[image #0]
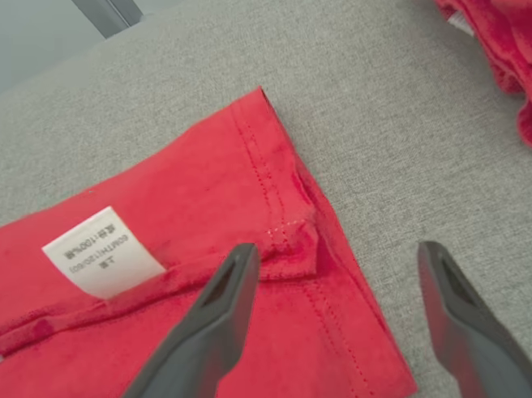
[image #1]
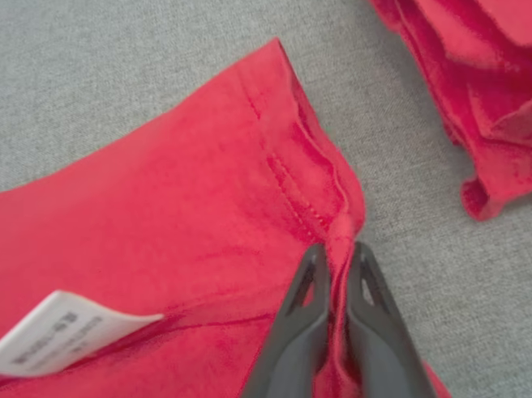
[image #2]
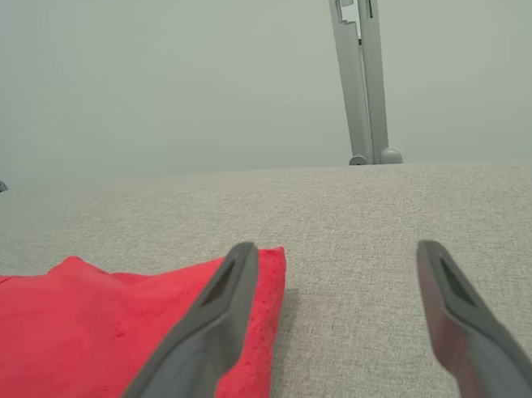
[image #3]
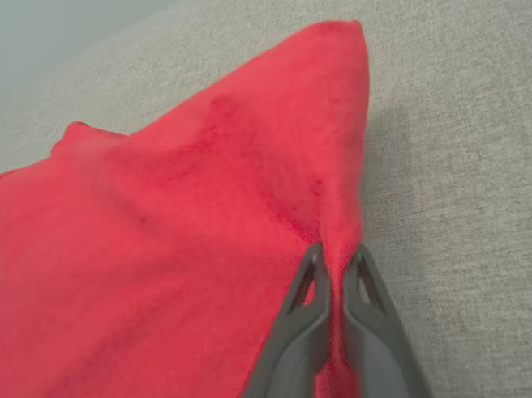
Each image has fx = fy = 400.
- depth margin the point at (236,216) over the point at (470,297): 2.5 centimeters
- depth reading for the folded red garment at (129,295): 16.0 centimeters
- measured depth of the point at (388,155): 15.8 centimeters
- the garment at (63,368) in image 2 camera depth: 22.4 centimeters
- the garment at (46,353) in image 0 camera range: 17.3 centimeters
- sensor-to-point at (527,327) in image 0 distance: 11.5 centimeters
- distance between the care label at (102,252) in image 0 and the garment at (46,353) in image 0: 6.3 centimeters
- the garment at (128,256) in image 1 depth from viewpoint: 13.8 centimeters
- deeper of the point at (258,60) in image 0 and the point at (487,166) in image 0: the point at (258,60) in image 0
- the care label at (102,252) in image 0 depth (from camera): 14.5 centimeters
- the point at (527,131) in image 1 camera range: 9.7 centimeters
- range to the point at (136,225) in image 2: 41.8 centimeters
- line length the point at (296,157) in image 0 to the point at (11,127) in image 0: 25.4 centimeters
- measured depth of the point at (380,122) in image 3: 16.9 centimeters
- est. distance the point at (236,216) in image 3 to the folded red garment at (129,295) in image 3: 5.5 centimeters
